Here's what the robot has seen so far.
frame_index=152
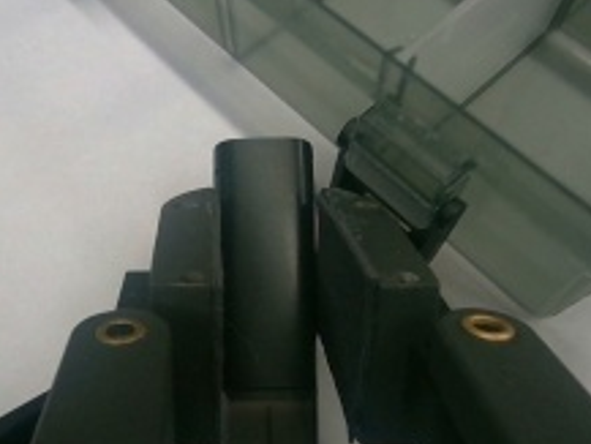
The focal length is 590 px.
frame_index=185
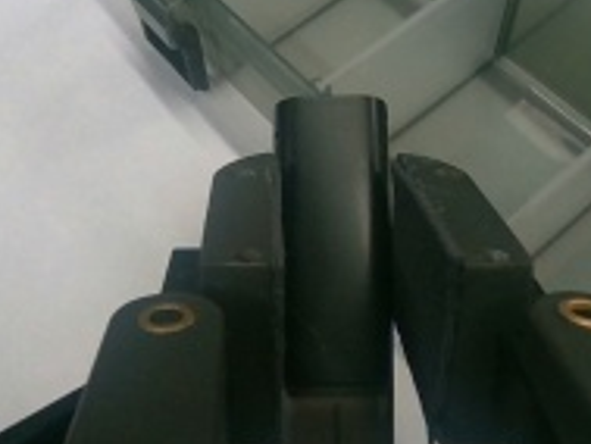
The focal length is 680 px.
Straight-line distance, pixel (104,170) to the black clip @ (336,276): 11.8 cm.
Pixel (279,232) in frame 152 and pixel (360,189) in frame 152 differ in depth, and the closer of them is pixel (279,232) in frame 152.
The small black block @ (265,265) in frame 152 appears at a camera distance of 9.3 cm.
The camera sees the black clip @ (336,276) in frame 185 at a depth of 9.1 cm.
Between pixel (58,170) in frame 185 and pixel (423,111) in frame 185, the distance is 10.4 cm.
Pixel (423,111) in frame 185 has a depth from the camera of 18.8 cm.
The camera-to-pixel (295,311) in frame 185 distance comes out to 9.0 cm.
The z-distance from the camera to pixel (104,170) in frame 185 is 19.1 cm.
